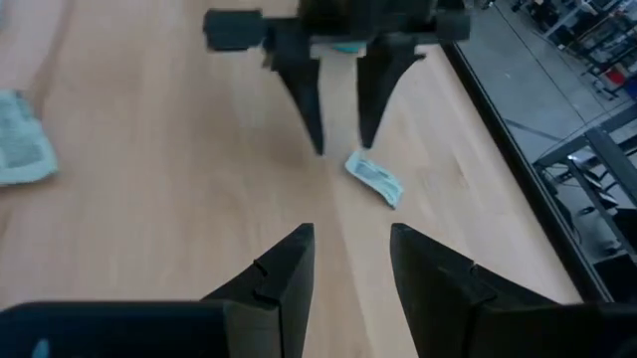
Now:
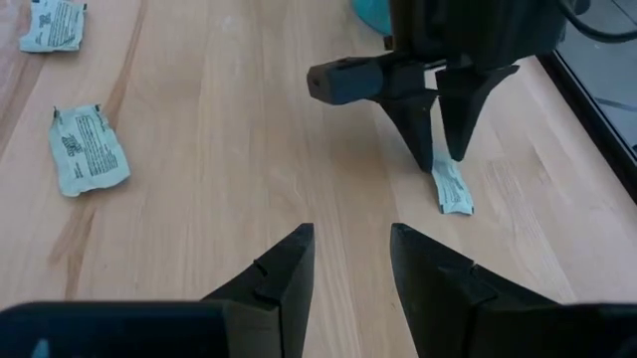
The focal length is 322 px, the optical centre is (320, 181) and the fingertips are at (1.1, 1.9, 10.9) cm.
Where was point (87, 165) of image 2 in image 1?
[4, 156]
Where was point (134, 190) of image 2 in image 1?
[62, 186]
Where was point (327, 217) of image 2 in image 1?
[272, 217]
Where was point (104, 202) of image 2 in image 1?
[24, 199]
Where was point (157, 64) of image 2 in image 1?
[90, 54]
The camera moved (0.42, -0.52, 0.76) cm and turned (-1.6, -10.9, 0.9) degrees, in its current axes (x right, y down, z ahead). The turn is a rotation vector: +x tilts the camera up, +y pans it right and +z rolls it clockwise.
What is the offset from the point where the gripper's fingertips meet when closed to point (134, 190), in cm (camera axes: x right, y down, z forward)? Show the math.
In image 1: (62, 186)
Lens distortion: small, but the shift is too small to rely on once the turn is undone
Estimated depth ~ 17.9 cm
Right of the camera = (x - centre x) * depth / focal length = (134 - 320) * 17.9 / 322 = -10.3 cm
Down from the camera = (y - centre y) * depth / focal length = (190 - 181) * 17.9 / 322 = 0.5 cm
Offset = (right, down, depth) - fingertips = (-10.3, 0.5, 17.9) - (1.1, 1.9, 10.9) = (-11.4, -1.4, 7.0) cm
Is that point where the fingertips would close? no
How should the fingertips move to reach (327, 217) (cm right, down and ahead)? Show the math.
In image 1: (272, 217)
Lens distortion: small
Without the rotation = (272, 217) rotated by (1.6, 10.9, -0.9) degrees = (334, 208)
Disparity in y = 208 - 217 = -9 px, too small to triangulate
Estimated depth ~ 21.1 cm
Right of the camera = (x - centre x) * depth / focal length = (327 - 320) * 21.1 / 322 = 0.5 cm
Down from the camera = (y - centre y) * depth / focal length = (217 - 181) * 21.1 / 322 = 2.4 cm
Offset = (right, down, depth) - fingertips = (0.5, 2.4, 21.1) - (1.1, 1.9, 10.9) = (-0.6, 0.5, 10.2) cm
Is that point where the fingertips would close? no
